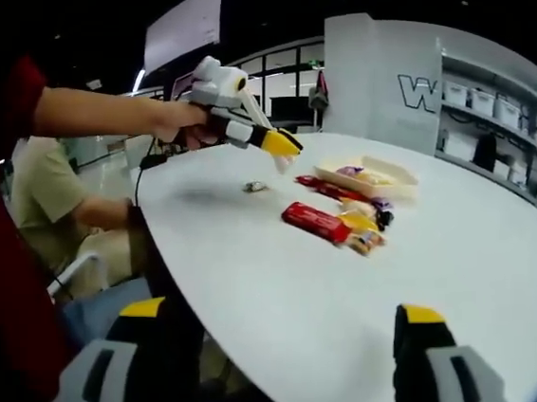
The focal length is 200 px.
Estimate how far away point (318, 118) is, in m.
2.543
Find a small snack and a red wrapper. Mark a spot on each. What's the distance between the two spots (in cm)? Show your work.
Small snack: pixel (254, 186), depth ≈ 33.0 cm
Red wrapper: pixel (299, 214), depth ≈ 23.2 cm
Offset across the image ≈ 8.1 cm
Depth offset = 33.0 - 23.2 = 9.8 cm
Straight-line distance = sqrt(offset across the image^2 + depth offset^2) = sqrt(8.1^2 + 9.8^2) = 12.7 cm
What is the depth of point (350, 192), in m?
0.289
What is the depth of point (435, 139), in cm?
81.6
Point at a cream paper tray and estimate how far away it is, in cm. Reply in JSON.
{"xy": [404, 188], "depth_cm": 28.5}
